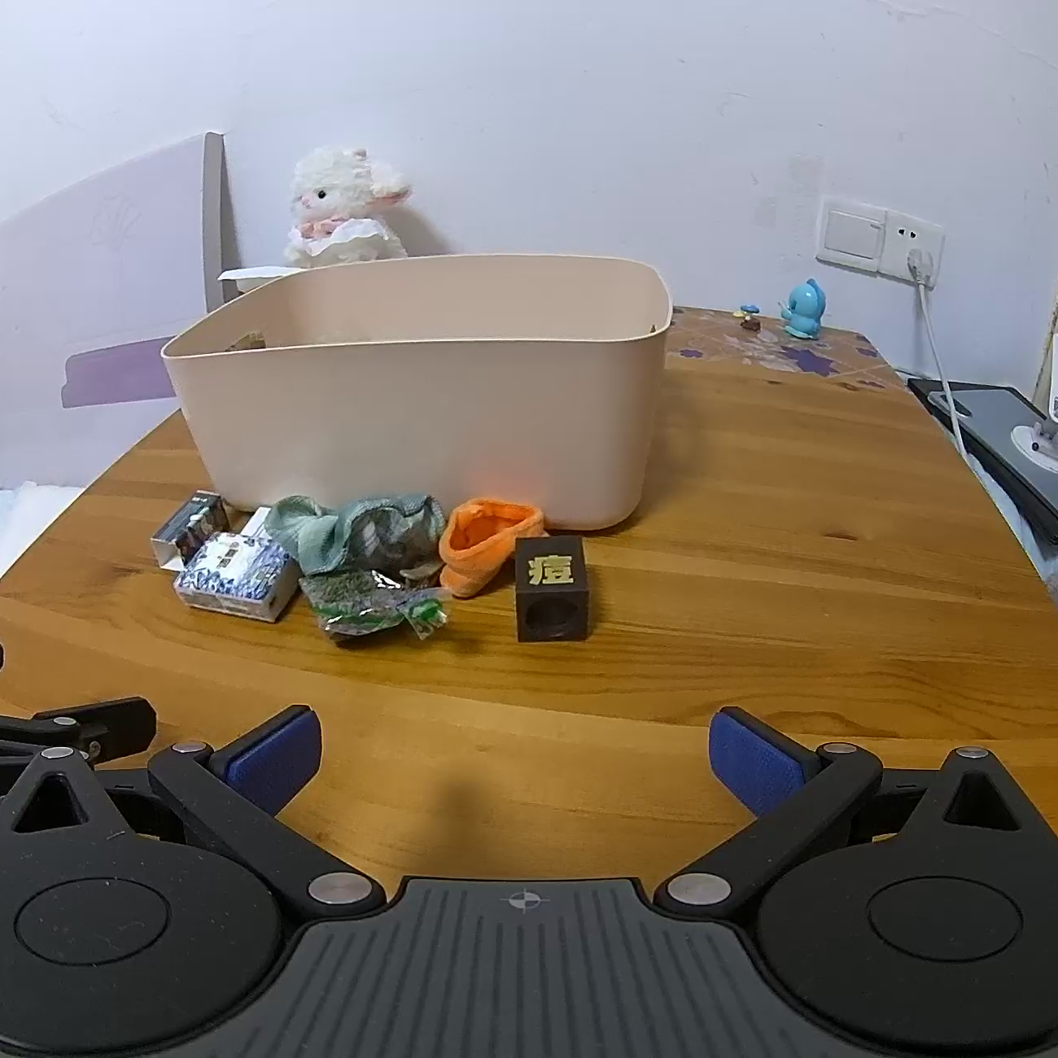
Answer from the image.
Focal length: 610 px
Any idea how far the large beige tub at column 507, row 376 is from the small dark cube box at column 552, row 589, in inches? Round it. around 4 in
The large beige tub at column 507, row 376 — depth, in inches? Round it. around 11 in
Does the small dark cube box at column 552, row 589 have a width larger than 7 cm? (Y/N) N
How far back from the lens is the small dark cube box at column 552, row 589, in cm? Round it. around 27 cm
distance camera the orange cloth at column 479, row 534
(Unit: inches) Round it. around 13 in
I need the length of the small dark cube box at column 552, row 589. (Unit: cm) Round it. around 5 cm
